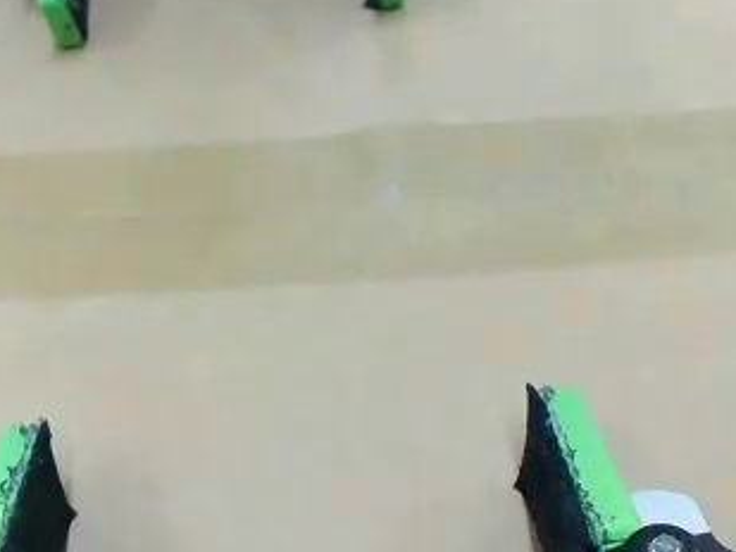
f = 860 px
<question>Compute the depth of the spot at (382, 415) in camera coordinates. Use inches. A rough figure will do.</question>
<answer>7 in from the camera.</answer>
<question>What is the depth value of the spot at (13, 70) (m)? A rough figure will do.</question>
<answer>It's 0.23 m away.</answer>
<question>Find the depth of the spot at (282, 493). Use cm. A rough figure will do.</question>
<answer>16 cm from the camera.</answer>
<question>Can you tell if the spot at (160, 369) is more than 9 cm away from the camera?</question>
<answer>Yep</answer>
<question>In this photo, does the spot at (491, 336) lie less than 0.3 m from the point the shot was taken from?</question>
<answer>Yep</answer>
